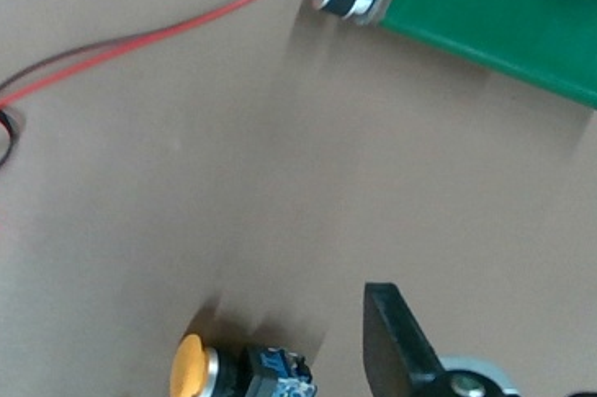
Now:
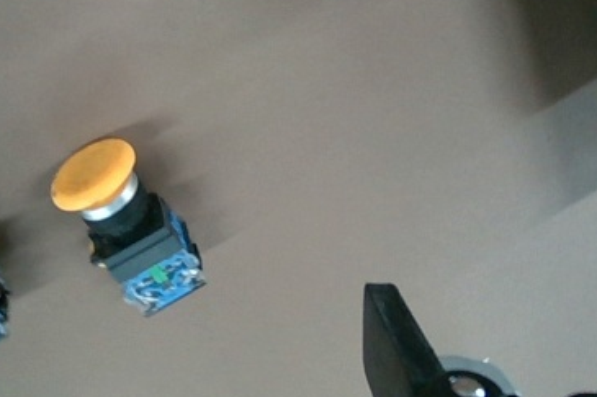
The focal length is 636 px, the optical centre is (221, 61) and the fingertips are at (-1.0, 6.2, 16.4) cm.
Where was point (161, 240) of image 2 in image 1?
[259, 384]
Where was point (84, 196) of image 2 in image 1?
[184, 394]
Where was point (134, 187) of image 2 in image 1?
[215, 361]
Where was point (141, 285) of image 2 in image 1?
out of view
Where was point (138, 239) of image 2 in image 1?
[245, 391]
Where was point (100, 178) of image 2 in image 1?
[187, 375]
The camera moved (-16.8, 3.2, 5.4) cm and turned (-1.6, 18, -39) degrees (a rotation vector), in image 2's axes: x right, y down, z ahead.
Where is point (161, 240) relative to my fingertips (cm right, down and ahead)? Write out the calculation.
Same point in image 1: (259, 384)
Lens distortion: small
With the camera's turn undone = (259, 384) rotated by (1.6, -18, 39) degrees = (-154, 269)
Parallax in x = -154 - 161 = -315 px
Pixels from centre = -154 - 221 = -375 px
Depth = (focal length * move right - pixels from centre * move ahead) / parallax = (636 * (-16.8) - (-375) * 5.4) / (-315) = (-10684.8 - (-2025)) / (-315) = -8659.8 / (-315) = 27.5 cm
Right of the camera = (x - centre x) * depth / focal length = (161 - 221) * 27.5 / 636 = -2.6 cm
Down from the camera = (y - centre y) * depth / focal length = (240 - 61) * 27.5 / 636 = 7.7 cm
Offset = (right, down, depth) - fingertips = (-2.6, 7.7, 27.5) - (-1.0, 6.2, 16.4) = (-1.6, 1.5, 11.1) cm
Between the fingers? no
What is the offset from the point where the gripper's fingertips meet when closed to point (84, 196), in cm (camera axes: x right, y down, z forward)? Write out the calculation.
Same point in image 1: (184, 394)
Lens distortion: small
With the camera's turn undone = (184, 394) rotated by (1.6, -18, 39) degrees = (-237, 235)
Parallax in x = -237 - 84 = -321 px
Pixels from centre = -237 - 221 = -458 px
Depth = (focal length * move right - pixels from centre * move ahead) / parallax = (636 * (-16.8) - (-458) * 5.4) / (-321) = (-10684.8 - (-2473.2)) / (-321) = -8211.6 / (-321) = 25.6 cm
Right of the camera = (x - centre x) * depth / focal length = (84 - 221) * 25.6 / 636 = -5.5 cm
Down from the camera = (y - centre y) * depth / focal length = (196 - 61) * 25.6 / 636 = 5.4 cm
Offset = (right, down, depth) - fingertips = (-5.5, 5.4, 25.6) - (-1.0, 6.2, 16.4) = (-4.5, -0.8, 9.2) cm
Between the fingers? no
